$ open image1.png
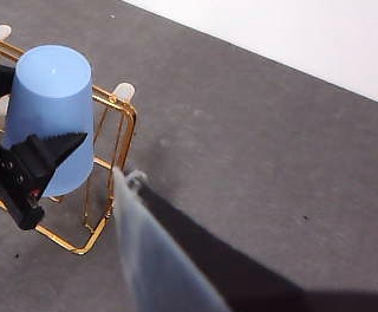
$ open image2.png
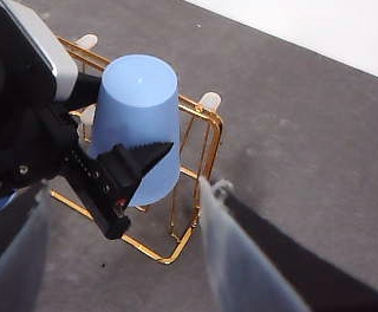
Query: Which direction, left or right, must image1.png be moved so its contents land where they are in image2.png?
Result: right
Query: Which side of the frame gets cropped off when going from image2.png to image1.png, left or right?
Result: left
